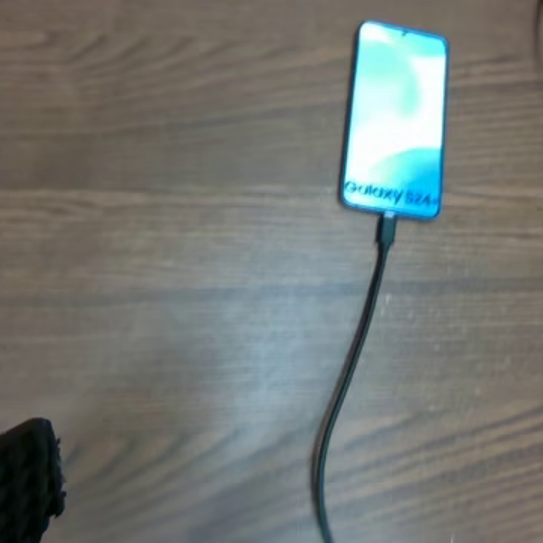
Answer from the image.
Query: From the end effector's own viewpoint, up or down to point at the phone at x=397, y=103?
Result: Up.
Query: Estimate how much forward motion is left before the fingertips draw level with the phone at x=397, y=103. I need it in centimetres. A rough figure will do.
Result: About 32 centimeters.
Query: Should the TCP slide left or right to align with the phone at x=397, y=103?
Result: Right.
